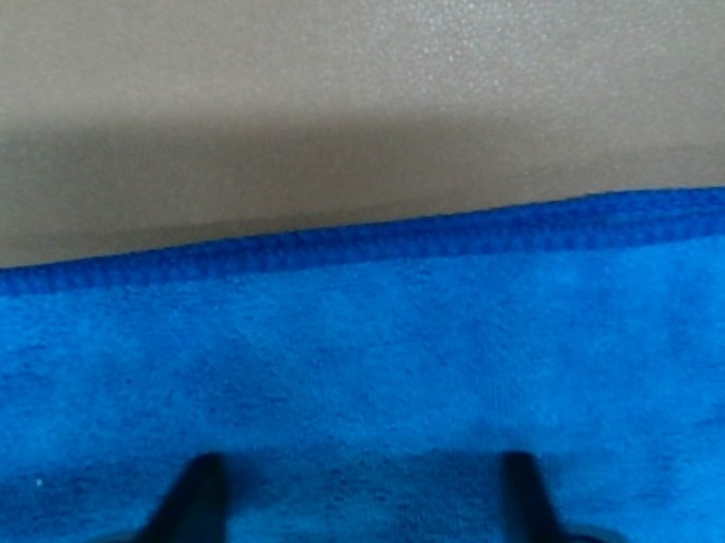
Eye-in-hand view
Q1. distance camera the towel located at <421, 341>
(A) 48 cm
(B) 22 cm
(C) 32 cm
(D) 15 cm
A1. (D) 15 cm

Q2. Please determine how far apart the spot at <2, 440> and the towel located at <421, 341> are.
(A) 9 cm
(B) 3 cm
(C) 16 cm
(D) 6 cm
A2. (A) 9 cm

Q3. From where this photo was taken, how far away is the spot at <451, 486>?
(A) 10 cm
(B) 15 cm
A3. (B) 15 cm

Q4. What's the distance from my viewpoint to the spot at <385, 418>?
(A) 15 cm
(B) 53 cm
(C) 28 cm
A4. (A) 15 cm

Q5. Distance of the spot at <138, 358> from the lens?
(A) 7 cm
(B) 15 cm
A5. (B) 15 cm

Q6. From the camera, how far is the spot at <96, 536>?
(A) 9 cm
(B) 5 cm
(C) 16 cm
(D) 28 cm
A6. (C) 16 cm

